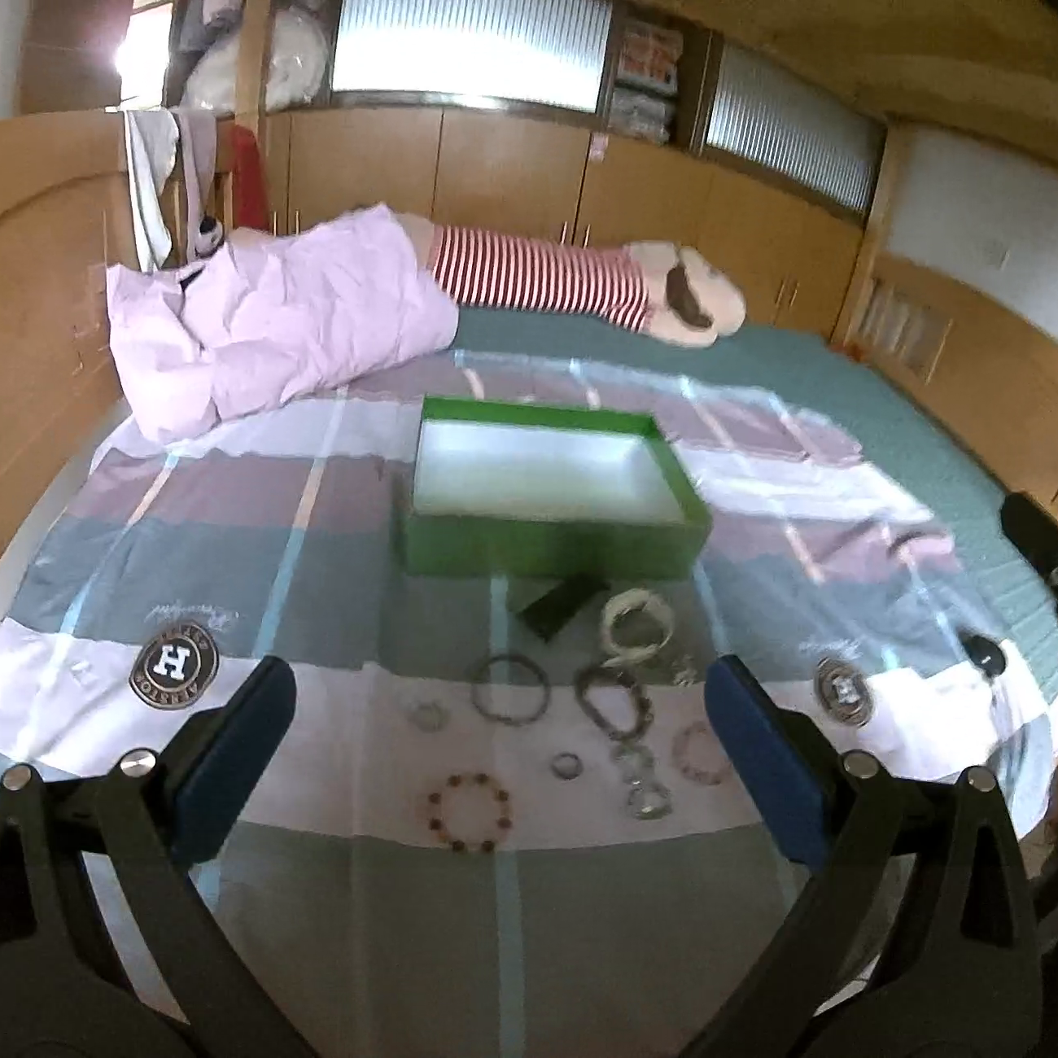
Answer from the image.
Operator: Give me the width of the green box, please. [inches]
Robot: 12.1 inches
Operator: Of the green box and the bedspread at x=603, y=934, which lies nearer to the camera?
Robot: The bedspread
